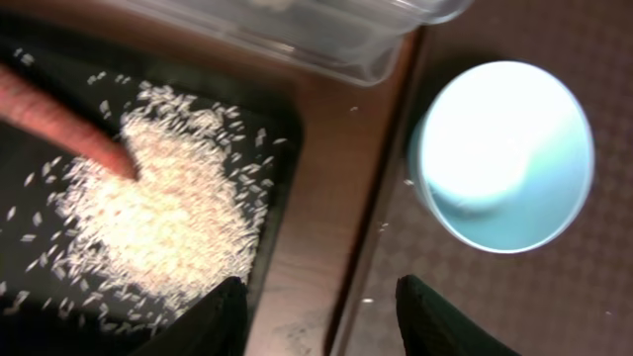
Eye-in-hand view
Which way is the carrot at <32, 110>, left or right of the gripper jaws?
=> left
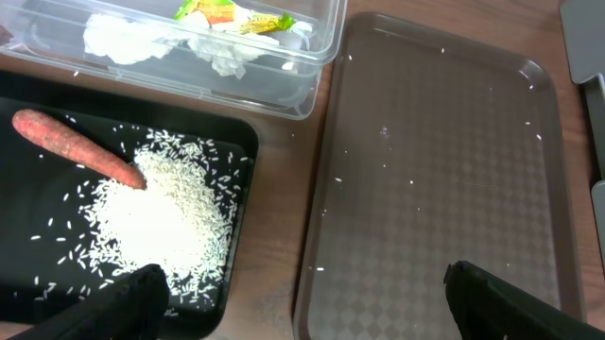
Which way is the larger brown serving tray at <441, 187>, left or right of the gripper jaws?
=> right
